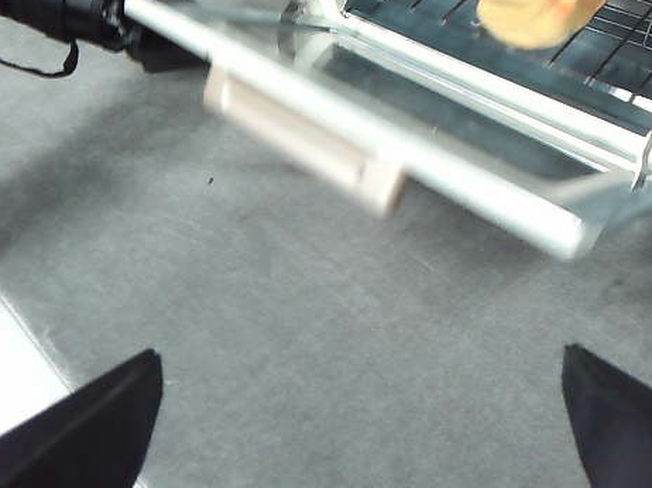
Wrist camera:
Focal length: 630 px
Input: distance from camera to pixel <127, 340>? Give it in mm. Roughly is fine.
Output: 419 millimetres
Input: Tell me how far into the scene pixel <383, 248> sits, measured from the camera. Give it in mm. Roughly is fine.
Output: 405 millimetres
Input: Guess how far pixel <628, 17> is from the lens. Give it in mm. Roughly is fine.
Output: 429 millimetres
